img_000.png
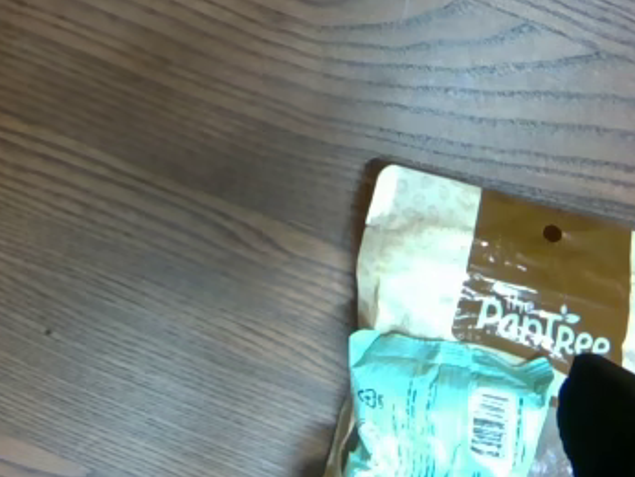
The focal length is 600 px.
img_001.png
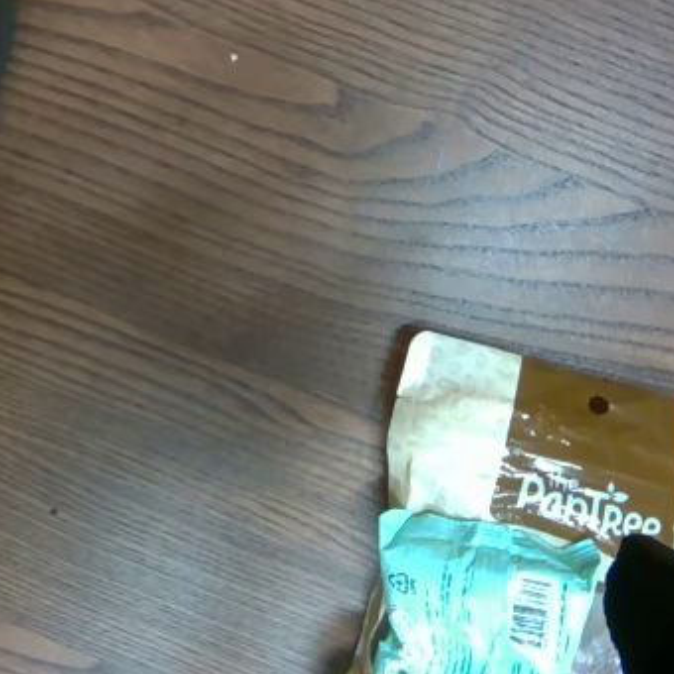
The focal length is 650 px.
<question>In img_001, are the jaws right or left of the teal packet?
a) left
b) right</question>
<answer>a) left</answer>
